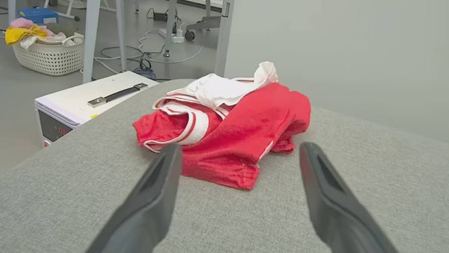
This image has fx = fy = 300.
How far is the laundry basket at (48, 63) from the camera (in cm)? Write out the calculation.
Real size ≈ 13.2 cm
Edges: (47, 43), (49, 75)
Apparent size = √((49 - 47)² + (75 - 43)²) = 32 px
Distance from the camera = focal length · real size / apparent size = 300 · 13.2 / 32 = 123.8 cm
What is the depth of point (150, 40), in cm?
196.4
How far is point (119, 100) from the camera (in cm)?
85.3
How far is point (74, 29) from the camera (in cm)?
139.4
